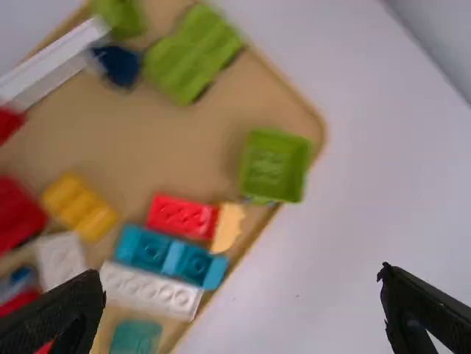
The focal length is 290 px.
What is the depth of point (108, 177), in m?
0.272
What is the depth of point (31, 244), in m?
0.249
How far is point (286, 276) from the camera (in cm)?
32.2
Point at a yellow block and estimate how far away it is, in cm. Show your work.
Pixel: (80, 207)
Edges: (52, 184), (105, 232)
Apparent span = sqrt((105 - 52)^2 + (232 - 184)^2) = 72 px
Real span: about 6.2 cm
Depth = focal length * real span / apparent span = 290 * 6.2 / 72 = 25.0 cm
